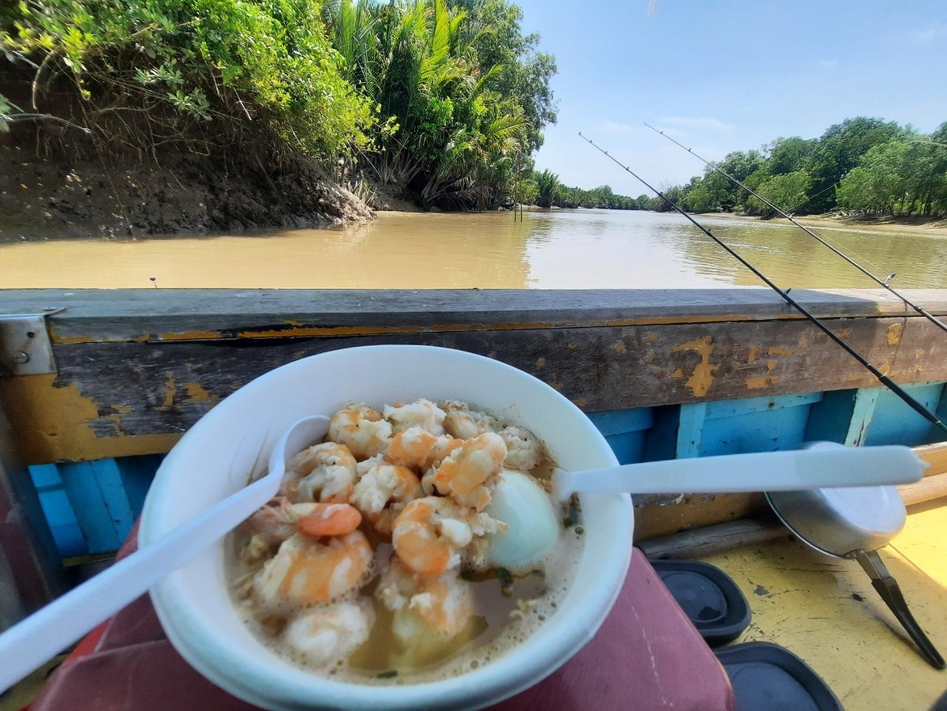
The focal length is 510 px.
what is distance of the cooked shrimp at pixel (313, 569) to the camera
(in metres)
Answer: 0.145
